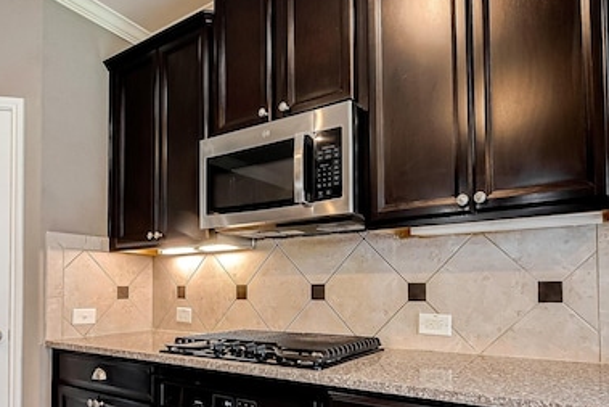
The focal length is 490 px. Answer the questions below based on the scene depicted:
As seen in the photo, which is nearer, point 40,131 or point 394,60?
point 394,60

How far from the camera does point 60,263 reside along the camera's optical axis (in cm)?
254

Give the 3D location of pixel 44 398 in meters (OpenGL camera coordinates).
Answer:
(-1.33, -0.99, -2.39)

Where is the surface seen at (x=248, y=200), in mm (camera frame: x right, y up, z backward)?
(-238, 9, -2070)

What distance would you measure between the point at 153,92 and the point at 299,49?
101 cm

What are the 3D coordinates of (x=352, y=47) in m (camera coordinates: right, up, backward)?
(0.18, 0.57, -1.88)

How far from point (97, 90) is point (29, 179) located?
0.68 m

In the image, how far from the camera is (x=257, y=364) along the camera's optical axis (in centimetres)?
170

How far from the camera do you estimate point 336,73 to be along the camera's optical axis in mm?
1911

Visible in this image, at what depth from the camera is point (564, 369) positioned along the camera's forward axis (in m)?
1.54

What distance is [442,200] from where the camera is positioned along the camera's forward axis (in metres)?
1.66

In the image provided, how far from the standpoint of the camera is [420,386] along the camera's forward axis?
1.31 m

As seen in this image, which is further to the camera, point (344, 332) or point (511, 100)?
point (344, 332)

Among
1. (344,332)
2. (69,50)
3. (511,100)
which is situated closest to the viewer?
(511,100)

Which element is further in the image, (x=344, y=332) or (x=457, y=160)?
(x=344, y=332)

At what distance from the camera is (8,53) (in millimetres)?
2561

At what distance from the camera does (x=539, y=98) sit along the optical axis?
1.52m

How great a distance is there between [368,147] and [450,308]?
703 millimetres

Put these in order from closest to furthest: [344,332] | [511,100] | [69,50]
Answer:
[511,100] → [344,332] → [69,50]

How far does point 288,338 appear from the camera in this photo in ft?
6.75

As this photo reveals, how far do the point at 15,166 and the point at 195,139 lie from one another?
0.94 m

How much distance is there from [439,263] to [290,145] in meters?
0.75

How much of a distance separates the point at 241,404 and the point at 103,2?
92.4 inches
